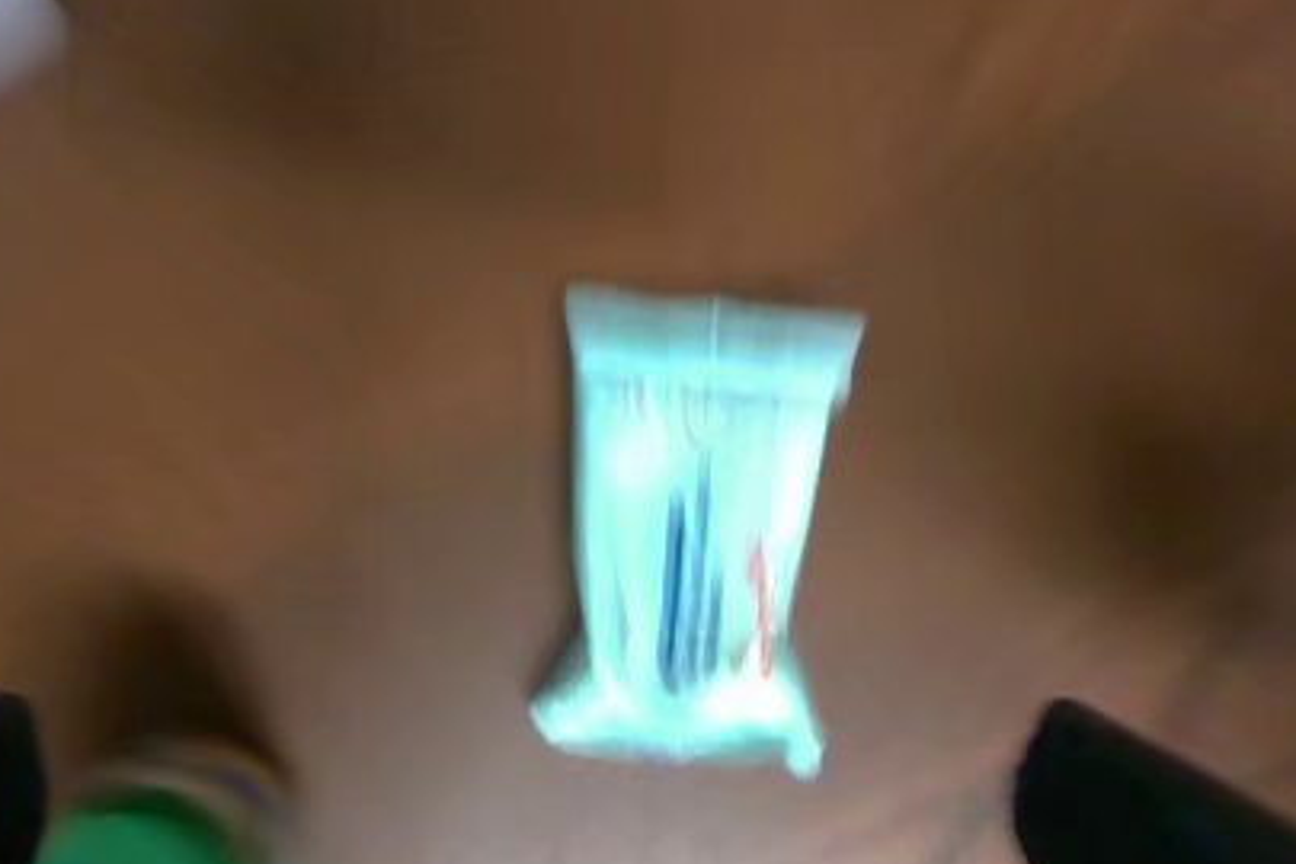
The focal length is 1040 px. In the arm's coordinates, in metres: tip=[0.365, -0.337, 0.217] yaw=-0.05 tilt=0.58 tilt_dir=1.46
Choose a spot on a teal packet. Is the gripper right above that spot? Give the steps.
Teal packet: at (712, 376)
Where the gripper would land: (485, 588)
Gap right in the picture ≈ 0.064 m
Gap up in the picture ≈ 0.063 m
Picture right, in the arm's axes = (cos(yaw), sin(yaw)) = (cos(-0.05), sin(-0.05)) = (0.999, -0.050)
Picture up, in the arm's axes = (-sin(yaw), cos(yaw)) = (0.050, 0.999)
Move = gap right · picture right + gap up · picture up = 0.064 · (0.999, -0.050) + 0.063 · (0.050, 0.999) = (0.067, 0.060) m
Goal = tip + move = (0.365, -0.337) + (0.067, 0.060) = (0.432, -0.277) m
Length of the move = √(0.067² + 0.060²) = 0.090 m
Lined up (within 0.02 m)? 0.090 ≥ 0.02, so no
